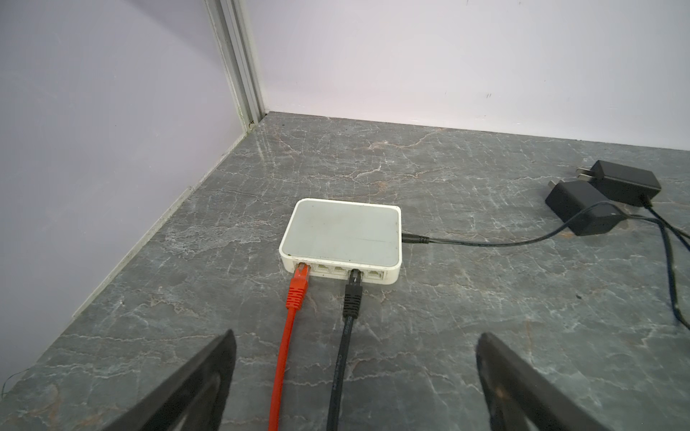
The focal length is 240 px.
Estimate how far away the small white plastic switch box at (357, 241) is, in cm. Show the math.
Real size ≈ 10.3 cm
Opposite edges: (284, 235), (400, 246)
Apparent size = √((400 − 284)² + (246 − 235)²) = 117 px
Depth = focal length × real size ÷ apparent size = 240 × 10.3 ÷ 117 = 21.1 cm
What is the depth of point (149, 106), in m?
0.280
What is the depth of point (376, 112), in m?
0.421
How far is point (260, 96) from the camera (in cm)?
44.0
